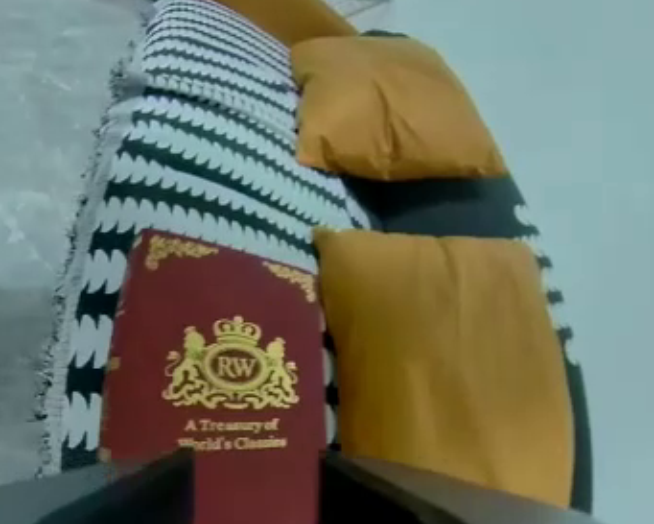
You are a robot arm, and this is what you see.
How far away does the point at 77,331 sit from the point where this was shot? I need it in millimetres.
181 mm
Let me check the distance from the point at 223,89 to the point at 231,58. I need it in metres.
0.143 m
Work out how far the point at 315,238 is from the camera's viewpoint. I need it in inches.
16.9 in
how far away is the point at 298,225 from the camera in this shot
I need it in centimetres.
43.3 cm
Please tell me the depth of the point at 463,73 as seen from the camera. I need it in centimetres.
75.9 cm
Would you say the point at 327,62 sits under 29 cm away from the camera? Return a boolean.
False
